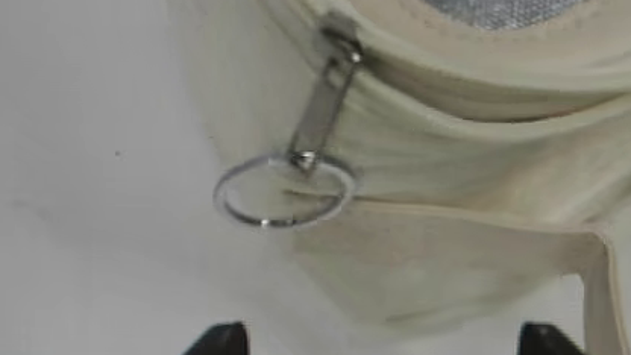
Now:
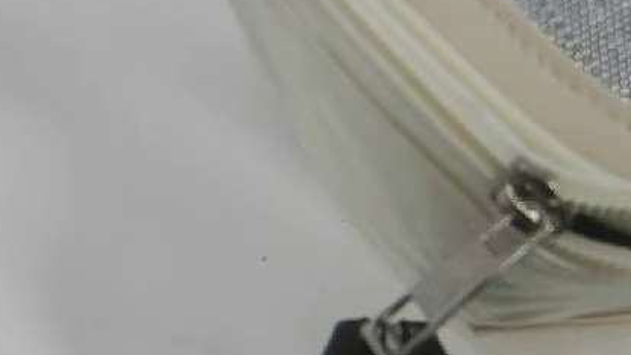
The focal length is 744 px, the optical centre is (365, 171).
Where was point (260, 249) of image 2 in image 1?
[126, 147]
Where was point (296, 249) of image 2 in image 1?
[159, 154]
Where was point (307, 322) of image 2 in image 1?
[150, 216]
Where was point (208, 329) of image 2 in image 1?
[58, 203]
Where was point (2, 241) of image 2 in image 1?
out of view
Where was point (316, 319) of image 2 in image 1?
[159, 215]
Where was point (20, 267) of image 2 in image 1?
out of view
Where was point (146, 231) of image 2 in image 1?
[26, 109]
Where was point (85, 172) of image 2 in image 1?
out of view
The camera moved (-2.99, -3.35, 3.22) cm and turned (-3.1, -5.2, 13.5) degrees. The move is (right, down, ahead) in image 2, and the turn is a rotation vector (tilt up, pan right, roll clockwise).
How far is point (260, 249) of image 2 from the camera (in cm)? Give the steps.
Match in image 1: (126, 147)
Lens distortion: small
With the camera's turn undone = (126, 147) rotated by (3.1, 5.2, -13.5) degrees = (194, 155)
Disparity in y = 155 − 249 = -94 px
Pixels from centre = 155 − 171 = -16 px
Depth = (focal length × move down − pixels from centre × move ahead) ÷ disparity = (744 × (-3.35) − (-16) × 3.22) ÷ (-94) = (-2492.4 − (-51.52)) ÷ (-94) = -2440.88 ÷ (-94) = 26.0 cm
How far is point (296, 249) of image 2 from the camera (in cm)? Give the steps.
Match in image 1: (159, 154)
Lens distortion: small
With the camera's turn undone = (159, 154) rotated by (3.1, 5.2, -13.5) degrees = (226, 155)
Disparity in y = 155 − 249 = -94 px
Pixels from centre = 155 − 171 = -16 px
Depth = (focal length × move down − pixels from centre × move ahead) ÷ disparity = (744 × (-3.35) − (-16) × 3.22) ÷ (-94) = (-2492.4 − (-51.52)) ÷ (-94) = -2440.88 ÷ (-94) = 26.0 cm
